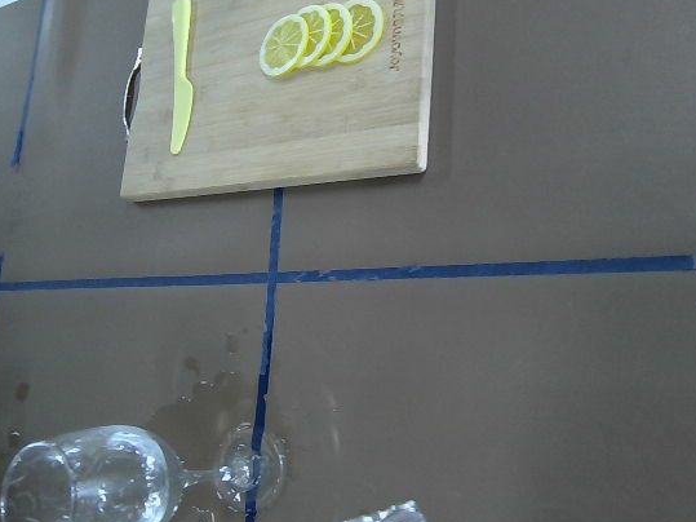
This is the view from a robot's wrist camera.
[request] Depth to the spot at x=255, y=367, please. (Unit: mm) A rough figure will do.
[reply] 515
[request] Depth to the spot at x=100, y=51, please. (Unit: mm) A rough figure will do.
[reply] 715
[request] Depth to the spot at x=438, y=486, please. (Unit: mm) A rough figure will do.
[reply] 422
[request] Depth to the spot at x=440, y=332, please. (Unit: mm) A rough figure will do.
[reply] 446
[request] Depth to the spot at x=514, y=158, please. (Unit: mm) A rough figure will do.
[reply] 450
